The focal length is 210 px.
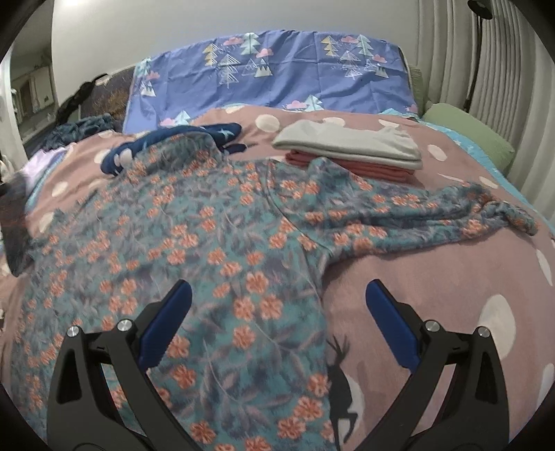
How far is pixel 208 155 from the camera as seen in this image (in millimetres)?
344

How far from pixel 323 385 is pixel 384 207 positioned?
0.200 m

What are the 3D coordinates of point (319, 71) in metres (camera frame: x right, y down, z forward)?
(0.205, -0.717, 0.830)

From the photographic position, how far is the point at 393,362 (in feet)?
0.385

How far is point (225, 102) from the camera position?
860 mm

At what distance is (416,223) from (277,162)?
210 millimetres

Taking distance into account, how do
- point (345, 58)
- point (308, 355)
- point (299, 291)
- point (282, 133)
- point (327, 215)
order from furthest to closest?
point (345, 58) → point (282, 133) → point (327, 215) → point (299, 291) → point (308, 355)

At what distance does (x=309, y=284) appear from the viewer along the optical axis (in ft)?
0.535

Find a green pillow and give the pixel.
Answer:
(468,132)

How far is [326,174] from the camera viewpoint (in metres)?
0.252

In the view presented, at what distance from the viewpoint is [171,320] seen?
8.3 cm

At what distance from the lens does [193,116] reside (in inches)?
33.83

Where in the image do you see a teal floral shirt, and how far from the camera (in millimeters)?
[214,249], 213 millimeters

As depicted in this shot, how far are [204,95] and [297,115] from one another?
1.760 ft

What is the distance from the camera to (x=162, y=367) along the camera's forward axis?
116mm

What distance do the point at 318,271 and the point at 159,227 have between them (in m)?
0.199

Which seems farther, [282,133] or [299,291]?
[282,133]

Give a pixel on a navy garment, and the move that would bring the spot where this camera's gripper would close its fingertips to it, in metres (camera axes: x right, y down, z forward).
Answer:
(151, 141), offset (-0.262, -0.201, 0.237)

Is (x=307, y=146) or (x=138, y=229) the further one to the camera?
(x=307, y=146)

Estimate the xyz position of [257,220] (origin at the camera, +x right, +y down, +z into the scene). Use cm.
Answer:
(-2.2, 0.0, 23.5)
